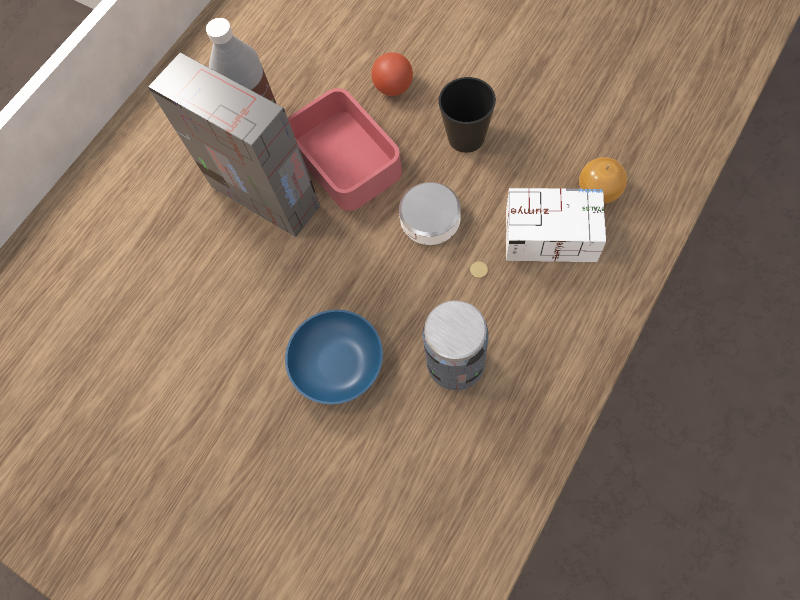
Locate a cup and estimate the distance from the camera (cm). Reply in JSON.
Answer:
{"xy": [467, 107], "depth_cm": 100.7}

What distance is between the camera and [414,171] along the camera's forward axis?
1012 mm

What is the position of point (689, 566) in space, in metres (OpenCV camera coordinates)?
(0.584, 0.538, 1.398)

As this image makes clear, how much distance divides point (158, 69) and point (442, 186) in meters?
0.525

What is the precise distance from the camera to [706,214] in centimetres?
168.2

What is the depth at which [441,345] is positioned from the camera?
2.521ft

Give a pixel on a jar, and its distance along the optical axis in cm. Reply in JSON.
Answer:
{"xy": [455, 344], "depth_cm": 76.8}

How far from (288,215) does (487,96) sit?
323mm

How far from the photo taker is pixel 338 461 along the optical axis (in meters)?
0.865

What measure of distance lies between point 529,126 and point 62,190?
0.709 metres

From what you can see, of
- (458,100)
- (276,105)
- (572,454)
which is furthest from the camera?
(458,100)

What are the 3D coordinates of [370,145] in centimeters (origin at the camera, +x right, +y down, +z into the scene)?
(-4.4, -23.0, 103.1)

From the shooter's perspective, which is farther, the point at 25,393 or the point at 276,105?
the point at 25,393

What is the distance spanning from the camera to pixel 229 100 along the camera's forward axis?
802 millimetres

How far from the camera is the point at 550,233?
34.96 inches

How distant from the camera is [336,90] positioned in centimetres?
101.5

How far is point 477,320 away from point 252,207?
1.306 ft

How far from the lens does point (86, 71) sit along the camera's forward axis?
1.009m

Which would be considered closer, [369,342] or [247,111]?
[247,111]
